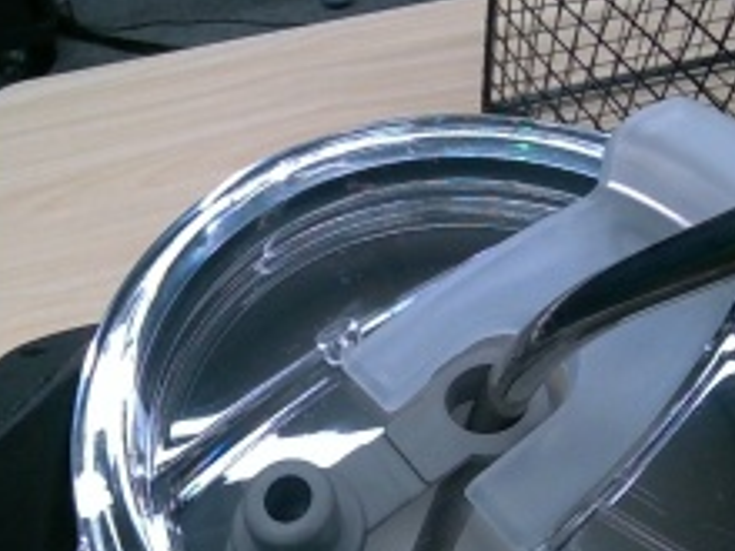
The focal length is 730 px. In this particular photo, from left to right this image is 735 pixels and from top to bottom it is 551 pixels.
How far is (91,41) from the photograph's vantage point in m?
1.65

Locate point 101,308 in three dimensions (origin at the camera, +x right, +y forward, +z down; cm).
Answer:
(-11.0, 30.7, 1.4)

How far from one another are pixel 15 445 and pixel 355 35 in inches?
15.55

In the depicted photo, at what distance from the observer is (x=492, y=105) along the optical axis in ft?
1.22

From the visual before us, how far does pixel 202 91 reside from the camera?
1.326 feet

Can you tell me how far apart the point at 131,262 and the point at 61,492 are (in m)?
0.26

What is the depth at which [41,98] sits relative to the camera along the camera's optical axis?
409 millimetres

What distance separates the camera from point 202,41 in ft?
5.35

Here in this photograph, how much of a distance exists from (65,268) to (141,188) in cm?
5.6

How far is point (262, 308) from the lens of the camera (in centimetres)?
10.2

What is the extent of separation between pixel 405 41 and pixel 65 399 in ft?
1.24

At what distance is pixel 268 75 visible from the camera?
410 mm

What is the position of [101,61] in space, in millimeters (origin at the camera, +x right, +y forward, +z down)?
(-563, 1600, -453)

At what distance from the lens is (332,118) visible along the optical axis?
1.250 feet

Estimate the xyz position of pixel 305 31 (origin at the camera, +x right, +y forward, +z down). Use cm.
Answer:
(-3.6, 43.7, -14.3)

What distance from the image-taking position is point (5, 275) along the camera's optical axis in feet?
1.06
